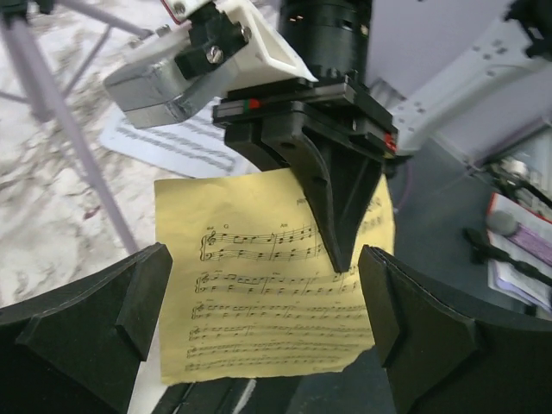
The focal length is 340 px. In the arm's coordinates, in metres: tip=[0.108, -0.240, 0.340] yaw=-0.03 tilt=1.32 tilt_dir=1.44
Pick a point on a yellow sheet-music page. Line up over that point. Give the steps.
Yellow sheet-music page: at (257, 305)
Where the gripper would land: (228, 282)
Error right in the picture ≈ 0.025 m
Error up in the picture ≈ -0.009 m
Picture right, in the arm's axes = (cos(yaw), sin(yaw)) = (cos(-0.03), sin(-0.03)) = (1.000, -0.030)
Picture up, in the arm's axes = (-sin(yaw), cos(yaw)) = (0.030, 1.000)
Move = error right × picture right + error up × picture up = 0.025 × (1.000, -0.030) + (-0.009) × (0.030, 1.000) = (0.025, -0.010) m
Target = tip + move = (0.108, -0.240) + (0.025, -0.010) = (0.133, -0.250) m
Length of the move = √(0.025² + (-0.010)²) = 0.027 m
Lined up before moving (within 0.02 m)? 0.027 ≥ 0.02, so no
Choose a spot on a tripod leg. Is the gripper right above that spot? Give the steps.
Tripod leg: at (23, 40)
Where the gripper would land: (228, 282)
Error right in the picture ≈ -0.166 m
Error up in the picture ≈ 0.191 m
Picture right, in the arm's axes = (cos(yaw), sin(yaw)) = (cos(-0.03), sin(-0.03)) = (1.000, -0.030)
Picture up, in the arm's axes = (-sin(yaw), cos(yaw)) = (0.030, 1.000)
Move = error right × picture right + error up × picture up = -0.166 × (1.000, -0.030) + 0.191 × (0.030, 1.000) = (-0.160, 0.196) m
Target = tip + move = (0.108, -0.240) + (-0.160, 0.196) = (-0.052, -0.044) m
Length of the move = √((-0.160)² + 0.196²) = 0.253 m
Lined up (within 0.02 m)? 0.253 ≥ 0.02, so no
